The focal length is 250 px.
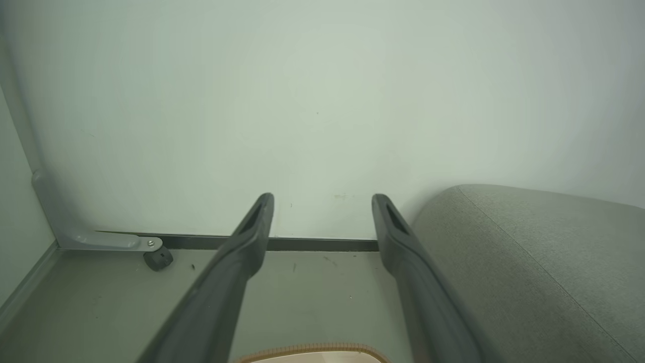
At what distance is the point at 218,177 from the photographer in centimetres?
57.3

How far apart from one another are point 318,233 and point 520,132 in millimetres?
647

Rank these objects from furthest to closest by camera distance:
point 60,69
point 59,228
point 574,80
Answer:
1. point 574,80
2. point 59,228
3. point 60,69

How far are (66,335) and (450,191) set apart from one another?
0.923 m

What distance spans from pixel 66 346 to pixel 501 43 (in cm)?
108.7

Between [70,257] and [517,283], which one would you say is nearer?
[517,283]

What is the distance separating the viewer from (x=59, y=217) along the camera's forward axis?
1.588 ft

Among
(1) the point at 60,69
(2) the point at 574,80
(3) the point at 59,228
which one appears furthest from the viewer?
(2) the point at 574,80

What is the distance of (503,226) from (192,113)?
69.9 cm

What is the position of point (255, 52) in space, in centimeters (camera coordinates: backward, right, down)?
(-44.7, -12.8, -26.1)

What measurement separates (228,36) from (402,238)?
490 mm

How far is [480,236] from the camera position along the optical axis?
0.539 m

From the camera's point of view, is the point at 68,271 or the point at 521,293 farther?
the point at 68,271

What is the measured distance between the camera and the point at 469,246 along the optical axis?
1.817 feet

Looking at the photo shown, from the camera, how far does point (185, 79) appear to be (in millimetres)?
447

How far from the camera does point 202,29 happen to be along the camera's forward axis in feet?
1.346

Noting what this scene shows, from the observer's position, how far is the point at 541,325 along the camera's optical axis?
15.79 inches

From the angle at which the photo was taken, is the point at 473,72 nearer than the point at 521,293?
No

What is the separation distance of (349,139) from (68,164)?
0.614 m

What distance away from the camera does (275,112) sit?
0.516 metres

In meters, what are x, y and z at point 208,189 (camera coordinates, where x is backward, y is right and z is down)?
(-0.587, -0.282, -0.005)

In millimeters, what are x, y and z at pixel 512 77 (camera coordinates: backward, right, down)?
(-571, 455, -278)

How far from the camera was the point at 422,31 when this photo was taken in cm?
48.1
